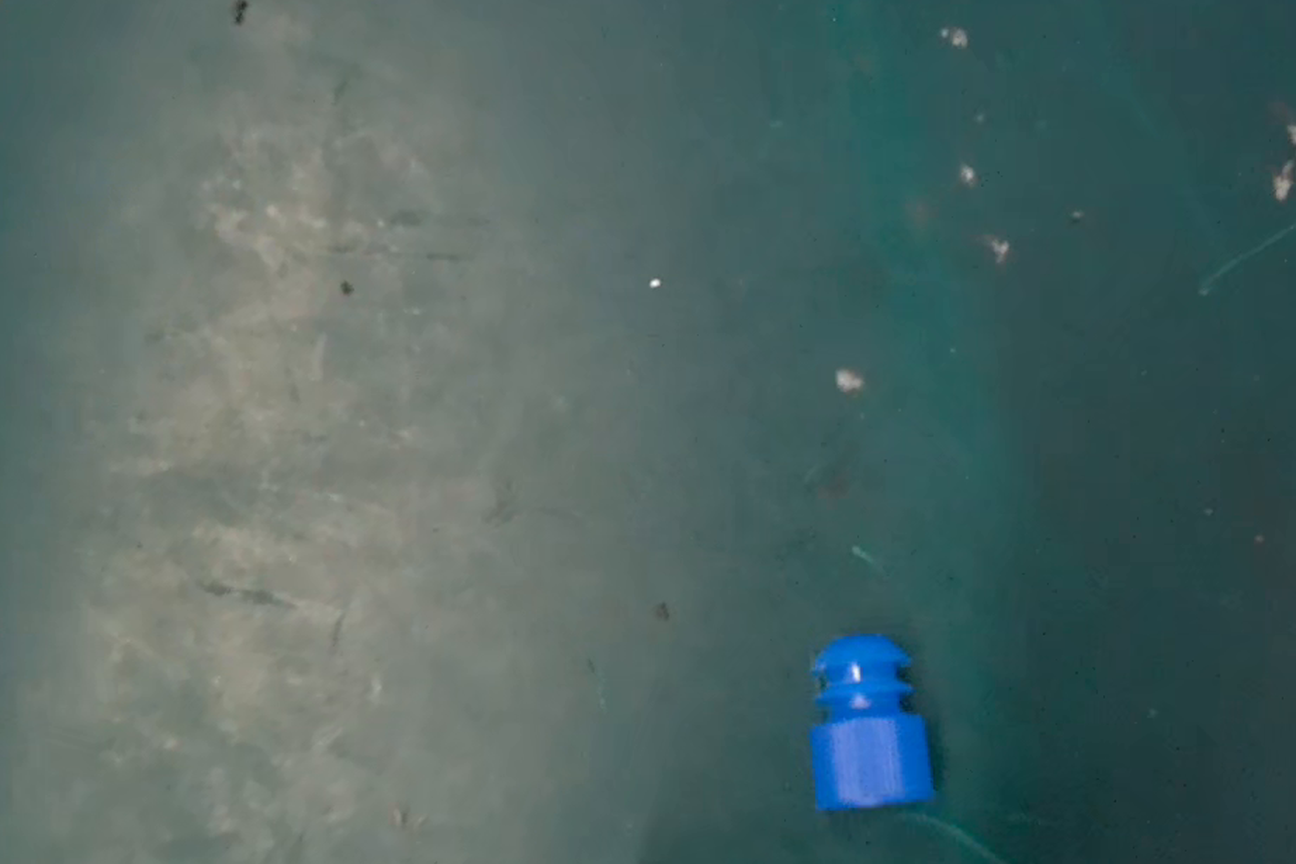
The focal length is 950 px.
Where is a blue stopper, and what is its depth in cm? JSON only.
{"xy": [870, 743], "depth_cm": 12.9}
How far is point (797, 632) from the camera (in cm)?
13.8
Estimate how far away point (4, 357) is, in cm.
13.4
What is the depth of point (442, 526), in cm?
13.6
